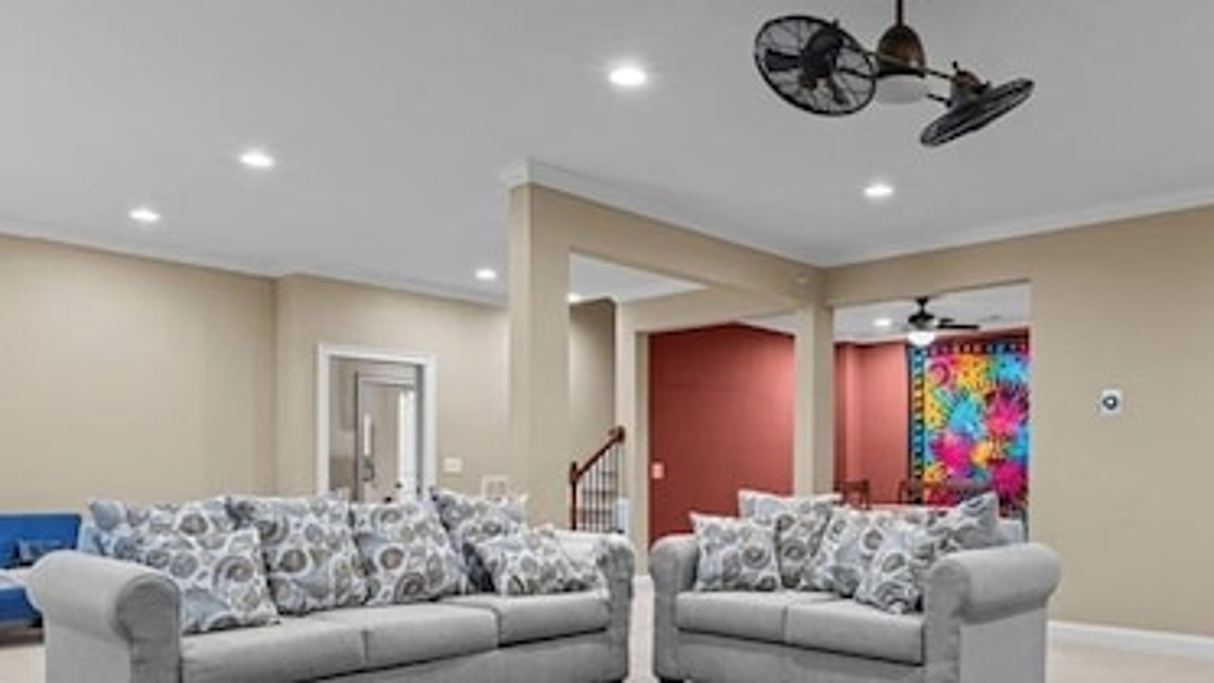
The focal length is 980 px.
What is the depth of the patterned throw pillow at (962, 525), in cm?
402.3
